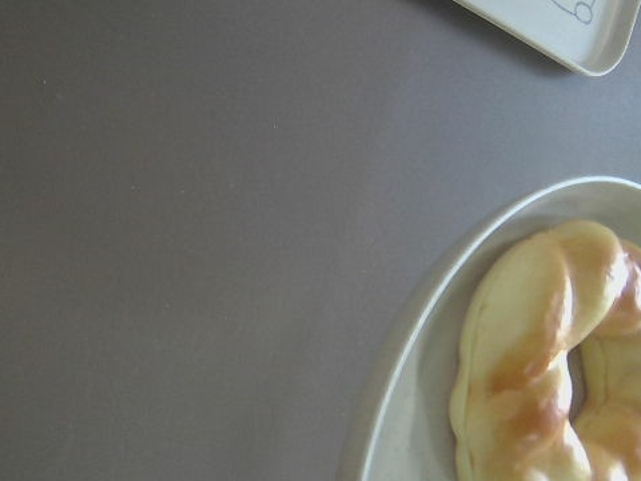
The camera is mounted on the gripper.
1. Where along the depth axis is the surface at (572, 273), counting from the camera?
7.4 inches
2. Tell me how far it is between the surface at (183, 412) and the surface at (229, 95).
6.8 inches
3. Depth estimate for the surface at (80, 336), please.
11.8 inches
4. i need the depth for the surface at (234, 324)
13.5 inches
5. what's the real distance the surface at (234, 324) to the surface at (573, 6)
12.3 inches
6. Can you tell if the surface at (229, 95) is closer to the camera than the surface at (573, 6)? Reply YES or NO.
YES
